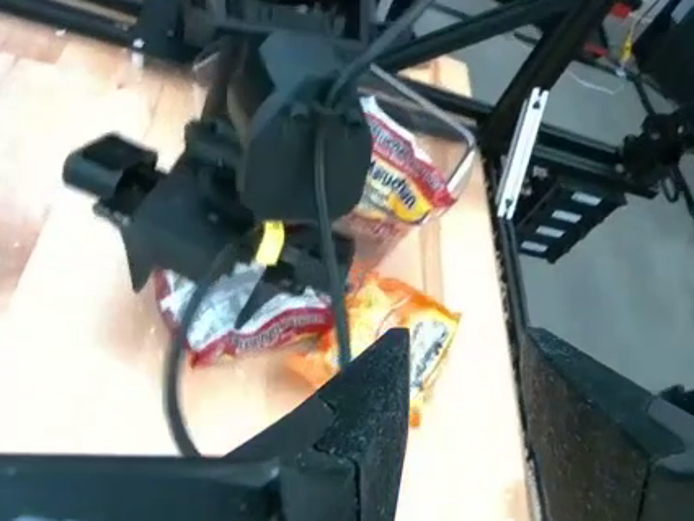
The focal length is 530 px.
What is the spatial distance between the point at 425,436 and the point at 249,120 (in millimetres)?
317

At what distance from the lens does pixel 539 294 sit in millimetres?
1666

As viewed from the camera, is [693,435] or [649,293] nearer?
[693,435]

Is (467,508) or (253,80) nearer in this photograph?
(253,80)

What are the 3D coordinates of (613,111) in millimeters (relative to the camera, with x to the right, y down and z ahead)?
(1348, -754, 2519)

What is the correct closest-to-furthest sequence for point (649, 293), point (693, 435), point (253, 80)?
point (693, 435) → point (253, 80) → point (649, 293)

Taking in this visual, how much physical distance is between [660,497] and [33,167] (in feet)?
1.736

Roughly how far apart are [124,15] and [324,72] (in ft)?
1.537

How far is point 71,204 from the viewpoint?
1.540ft

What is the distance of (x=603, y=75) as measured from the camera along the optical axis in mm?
2694

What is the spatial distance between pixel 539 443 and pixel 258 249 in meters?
0.241

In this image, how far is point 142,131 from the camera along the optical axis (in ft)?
1.745

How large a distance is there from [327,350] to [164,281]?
14.0 cm

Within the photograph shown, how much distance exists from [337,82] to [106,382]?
0.953ft

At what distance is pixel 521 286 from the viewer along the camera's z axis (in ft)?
1.856

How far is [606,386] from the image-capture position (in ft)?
0.243

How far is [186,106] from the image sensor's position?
1.857 feet

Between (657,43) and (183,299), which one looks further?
(657,43)

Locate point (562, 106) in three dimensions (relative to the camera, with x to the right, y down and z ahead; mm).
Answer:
(1011, -721, 2364)

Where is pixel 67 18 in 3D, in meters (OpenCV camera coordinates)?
(-0.278, -0.243, 0.564)

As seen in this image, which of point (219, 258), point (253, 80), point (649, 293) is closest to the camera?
point (253, 80)

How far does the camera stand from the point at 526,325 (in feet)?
1.751

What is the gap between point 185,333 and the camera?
1.339 feet
